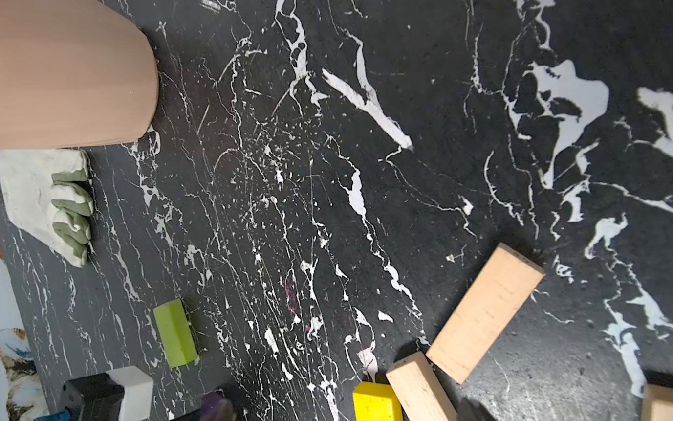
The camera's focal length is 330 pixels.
the spot at pixel <242, 387> vs the spot at pixel <433, 288> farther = spot at pixel <242, 387>
the spot at pixel <650, 214> vs the spot at pixel <446, 313> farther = spot at pixel <446, 313>
the spot at pixel <222, 363> vs the spot at pixel <313, 30> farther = spot at pixel <222, 363>
distance from camera to the spot at pixel <509, 282> (millimetres) = 163
range the spot at pixel <446, 313> to the spot at pixel <242, 387> (millimetres) = 212
point-to-point distance the spot at pixel <650, 214>–the spot at pixel <433, 288> (millimetres) = 109
measured distance the spot at pixel <509, 282> to the spot at pixel <222, 363> (millimetres) = 271
